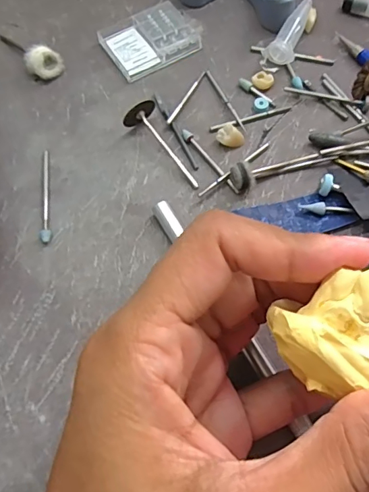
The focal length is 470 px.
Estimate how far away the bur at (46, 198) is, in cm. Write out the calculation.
Opposite edges: (45, 150), (45, 245)
Actual size ≈ 4.2 cm
Size in the image = 245 - 150 = 95 px
Distance from the camera = focal length · actual size / size in the image = 470 · 4.2 / 95 = 20.8 cm
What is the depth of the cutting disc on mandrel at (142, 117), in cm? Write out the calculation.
Opposite edges: (146, 100), (194, 189)
Actual size ≈ 4.6 cm
Size in the image = √((194 - 146)² + (189 - 100)²) = 101 px
Distance from the camera = focal length · actual size / size in the image = 470 · 4.6 / 101 = 21.4 cm
